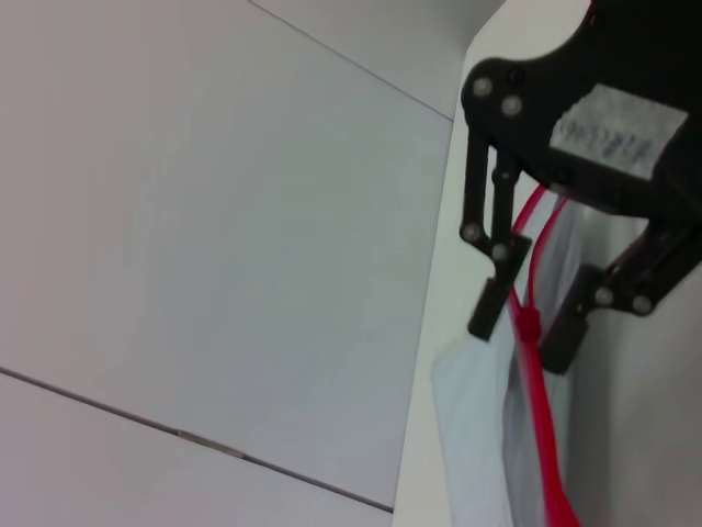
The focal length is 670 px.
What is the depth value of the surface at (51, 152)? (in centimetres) Approximately 44.2 centimetres
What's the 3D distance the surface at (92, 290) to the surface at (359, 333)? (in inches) Approximately 7.6 inches
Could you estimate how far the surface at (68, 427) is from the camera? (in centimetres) Approximately 38.8 centimetres
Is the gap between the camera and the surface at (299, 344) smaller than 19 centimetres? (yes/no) No
